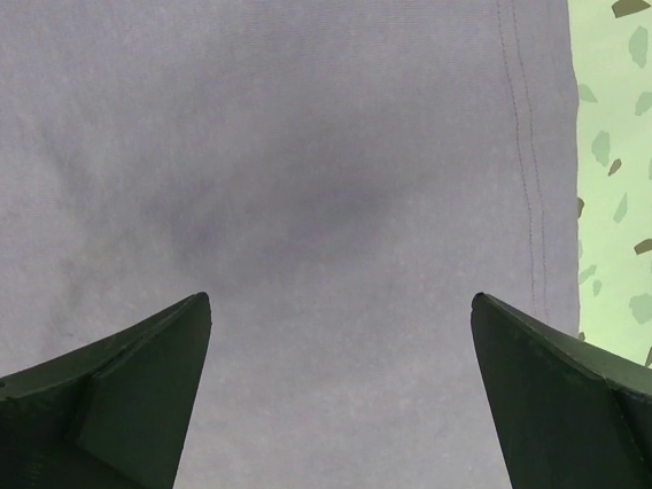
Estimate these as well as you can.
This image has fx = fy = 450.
**how far from the fabric at x=333, y=152 are the gripper tips right now
[A] 6.8 cm
[B] 3.3 cm**
A

